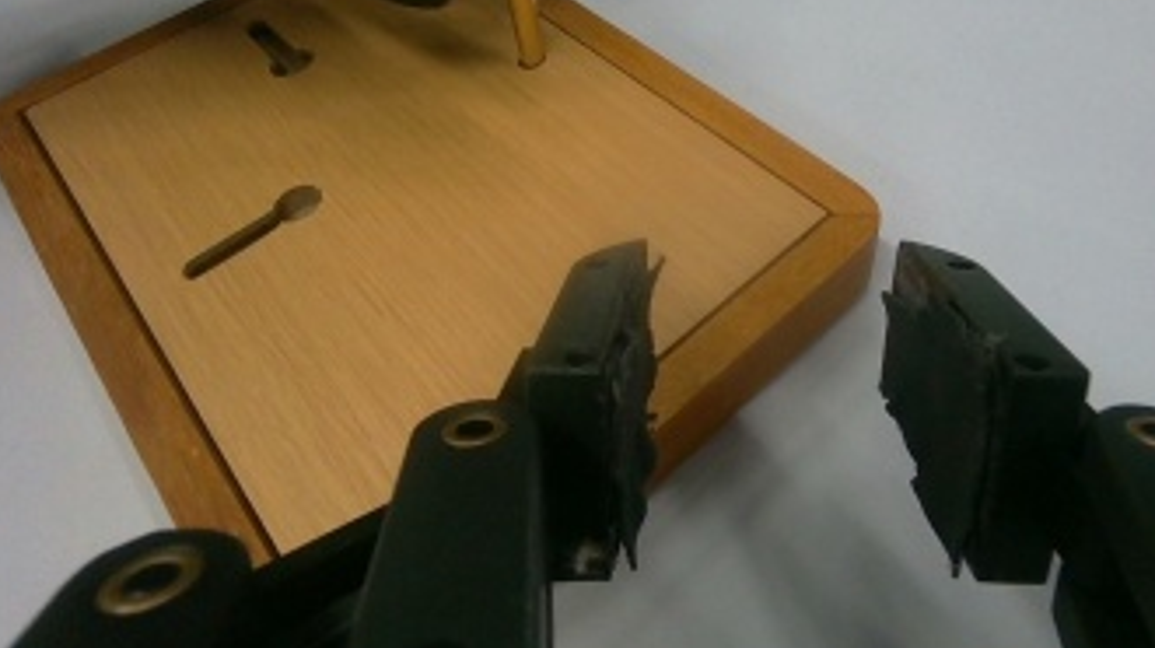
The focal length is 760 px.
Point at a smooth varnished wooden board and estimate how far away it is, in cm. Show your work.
Position in the image: (488, 166)
Endpoints: (114, 391), (722, 98)
Size in the image = sqrt((722 - 114)^2 + (391 - 98)^2) = 675 px
Physical size ≈ 12.3 cm
Distance from the camera = focal length * physical size / size in the image = 760 * 12.3 / 675 = 13.8 cm
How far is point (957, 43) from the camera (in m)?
0.197
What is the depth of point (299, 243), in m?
0.145
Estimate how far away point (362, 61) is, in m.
0.177
